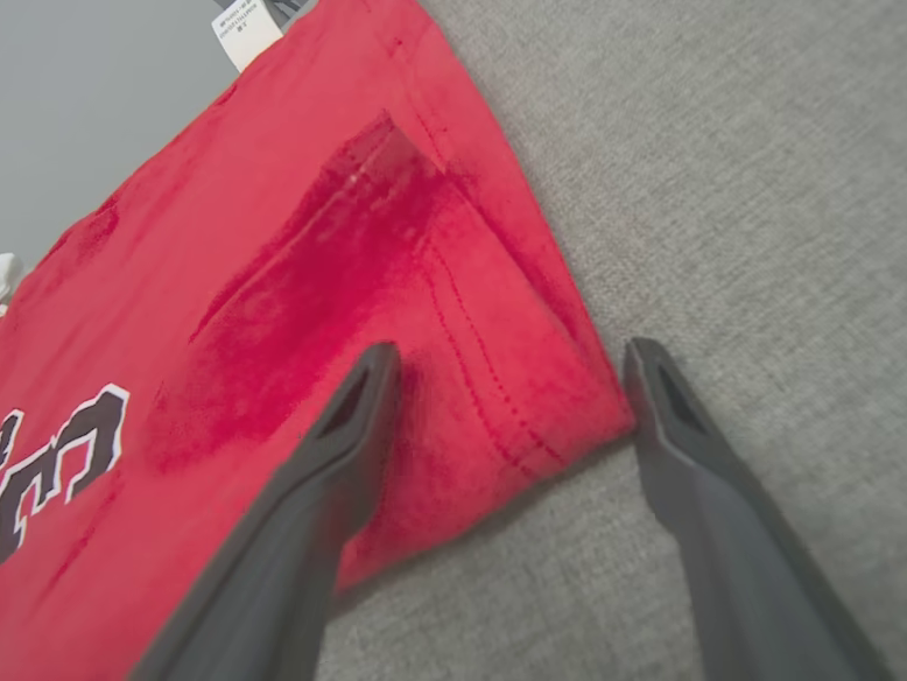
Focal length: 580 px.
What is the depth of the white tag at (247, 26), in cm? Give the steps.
Real span ≈ 2.4 cm
Edge pixels: (223, 47), (266, 10)
Span in pixels = √((266 - 223)² + (47 - 10)²) = 57 px
Depth = focal length · real span / span in pixels = 580 · 2.4 / 57 = 24.4 cm
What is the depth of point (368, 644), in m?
0.093
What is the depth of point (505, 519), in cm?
9.6
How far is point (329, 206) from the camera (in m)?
0.117
